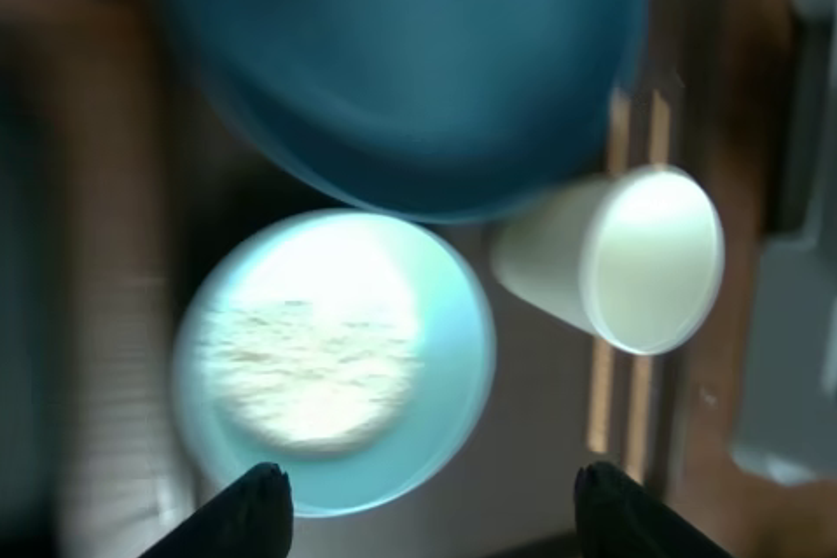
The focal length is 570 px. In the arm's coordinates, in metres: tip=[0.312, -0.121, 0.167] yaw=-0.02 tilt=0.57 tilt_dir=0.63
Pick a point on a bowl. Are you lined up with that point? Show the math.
Bowl: at (345, 256)
Spot straight below the gripper: (253, 329)
Gap right in the picture ≈ 0.037 m
Gap up in the picture ≈ 0.030 m
Picture right, in the arm's axes = (cos(yaw), sin(yaw)) = (cos(-0.02), sin(-0.02)) = (1.000, -0.020)
Picture up, in the arm's axes = (-sin(yaw), cos(yaw)) = (0.020, 1.000)
Move = gap right × picture right + gap up × picture up = 0.037 × (1.000, -0.020) + 0.030 × (0.020, 1.000) = (0.038, 0.029) m
Goal = tip + move = (0.312, -0.121) + (0.038, 0.029) = (0.350, -0.092) m
Distance to move = √(0.038² + 0.029²) = 0.048 m
Lined up (within 0.02 m)? 0.048 ≥ 0.02, so no
